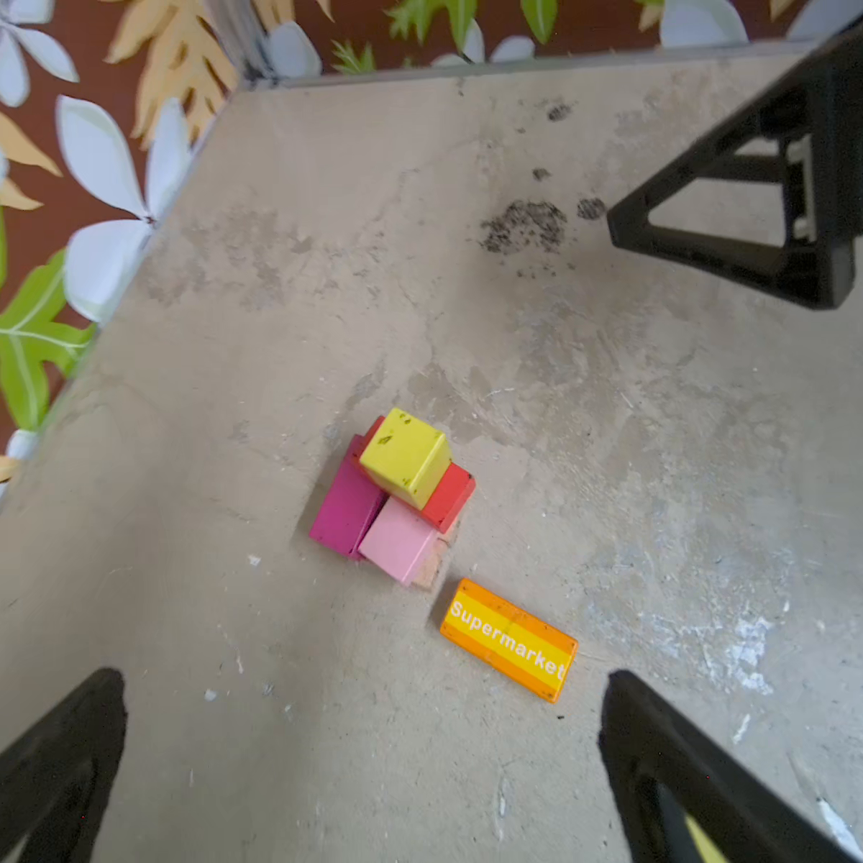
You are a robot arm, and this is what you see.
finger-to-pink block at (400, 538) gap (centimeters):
15.3
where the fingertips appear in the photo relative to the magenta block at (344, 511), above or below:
below
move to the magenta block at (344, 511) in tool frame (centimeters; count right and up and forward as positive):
[-0.7, -6.8, 15.2]
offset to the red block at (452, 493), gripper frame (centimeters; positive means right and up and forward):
[4.6, -4.4, 13.3]
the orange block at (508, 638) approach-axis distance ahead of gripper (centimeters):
10.1
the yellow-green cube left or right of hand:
right
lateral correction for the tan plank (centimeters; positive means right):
4.0
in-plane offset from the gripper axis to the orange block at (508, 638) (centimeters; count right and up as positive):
[7.1, -10.0]
